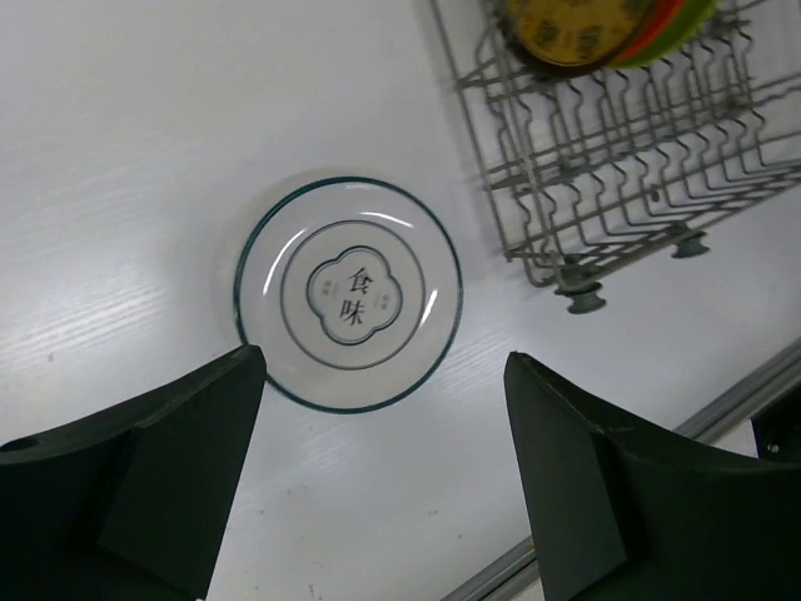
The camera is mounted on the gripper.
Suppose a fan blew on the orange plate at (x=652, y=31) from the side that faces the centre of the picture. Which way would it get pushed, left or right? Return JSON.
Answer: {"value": "right"}
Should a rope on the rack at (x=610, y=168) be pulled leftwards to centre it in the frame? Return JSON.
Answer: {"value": "yes"}
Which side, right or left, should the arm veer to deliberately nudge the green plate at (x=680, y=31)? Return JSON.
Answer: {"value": "right"}
